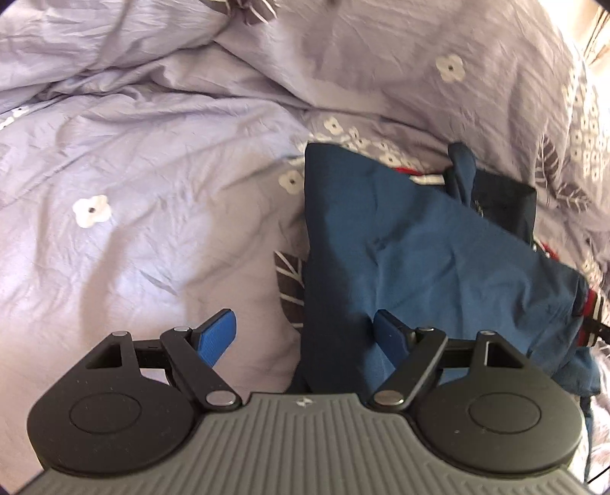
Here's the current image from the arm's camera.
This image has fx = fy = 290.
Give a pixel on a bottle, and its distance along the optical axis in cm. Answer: not found
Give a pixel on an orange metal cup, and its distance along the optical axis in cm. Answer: no orange metal cup in view
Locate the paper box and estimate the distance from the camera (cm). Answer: not in this picture
